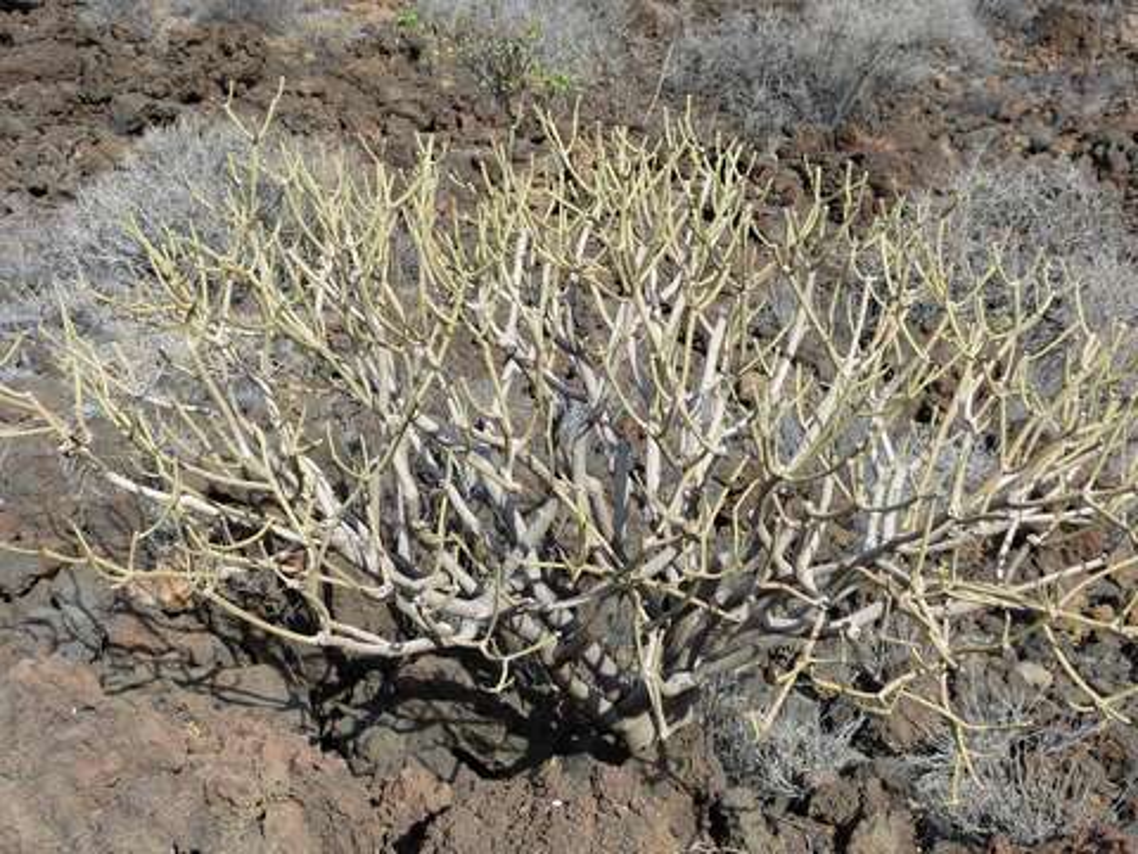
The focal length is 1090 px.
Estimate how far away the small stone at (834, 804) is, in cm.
250.6
